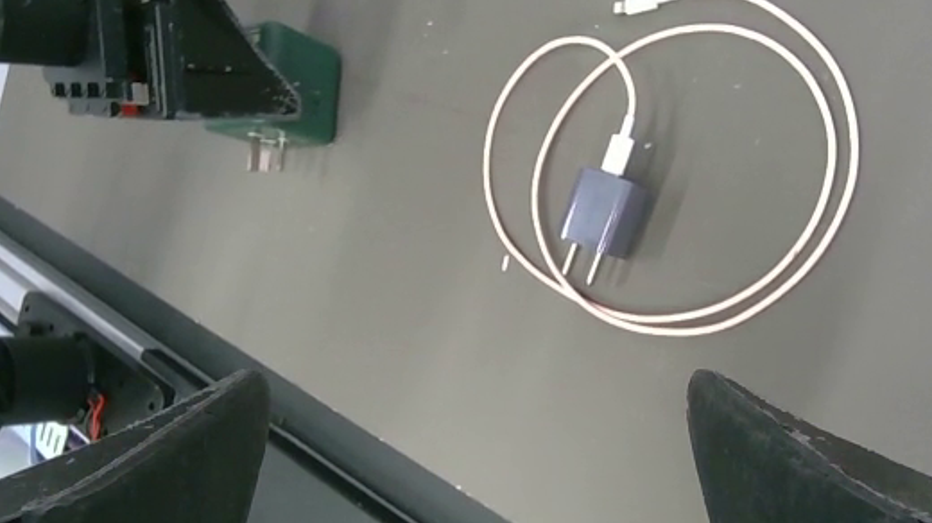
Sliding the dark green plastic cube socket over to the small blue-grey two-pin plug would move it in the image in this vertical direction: down.
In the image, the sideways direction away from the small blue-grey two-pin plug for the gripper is left.
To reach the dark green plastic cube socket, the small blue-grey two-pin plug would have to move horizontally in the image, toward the left.
